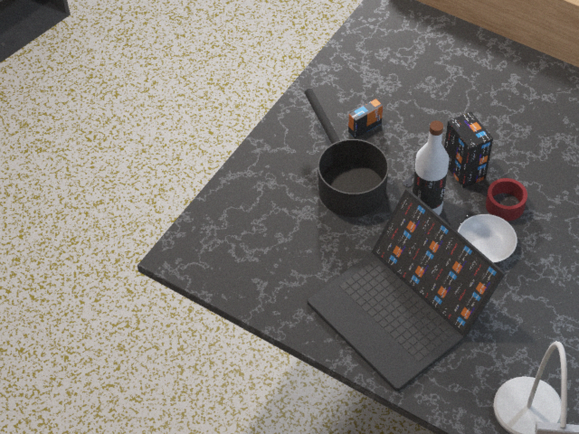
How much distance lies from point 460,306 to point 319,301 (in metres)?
0.32

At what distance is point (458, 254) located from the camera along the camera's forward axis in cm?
266.4

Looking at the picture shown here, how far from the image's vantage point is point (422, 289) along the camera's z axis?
2.74 metres

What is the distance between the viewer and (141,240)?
398.5 cm

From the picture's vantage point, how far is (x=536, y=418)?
2557 millimetres

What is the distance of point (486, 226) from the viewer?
286.9 centimetres

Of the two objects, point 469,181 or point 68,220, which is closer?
point 469,181

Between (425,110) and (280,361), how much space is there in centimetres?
101.1

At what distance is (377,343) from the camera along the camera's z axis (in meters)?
2.68

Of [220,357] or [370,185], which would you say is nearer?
[370,185]

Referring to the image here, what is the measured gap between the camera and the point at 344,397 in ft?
11.90

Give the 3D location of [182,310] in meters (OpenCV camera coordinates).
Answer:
(-0.341, 0.298, 3.820)

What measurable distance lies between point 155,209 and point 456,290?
1622mm

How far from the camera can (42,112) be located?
433.2 cm

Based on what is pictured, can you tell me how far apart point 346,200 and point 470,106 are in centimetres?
49.1

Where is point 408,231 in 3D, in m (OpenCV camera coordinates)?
(0.272, 0.032, 2.746)

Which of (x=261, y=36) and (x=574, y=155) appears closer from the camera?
(x=574, y=155)

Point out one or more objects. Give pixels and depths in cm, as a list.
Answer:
- laptop [409, 294]: 275.4 cm
- bottle [431, 169]: 274.5 cm
